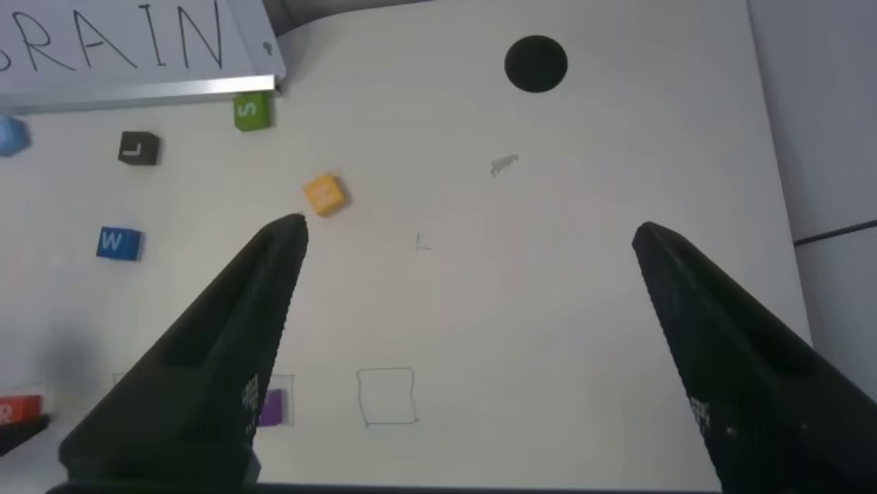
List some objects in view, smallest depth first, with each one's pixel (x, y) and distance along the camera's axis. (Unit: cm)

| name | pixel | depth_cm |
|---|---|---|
| purple cube | [272, 415] | 38.4 |
| orange cube | [324, 194] | 40.5 |
| whiteboard | [474, 183] | 41.1 |
| whiteboard | [73, 48] | 41.2 |
| blue letter cube | [114, 243] | 41.6 |
| green letter cube | [251, 110] | 42.2 |
| black letter cube | [134, 147] | 42.8 |

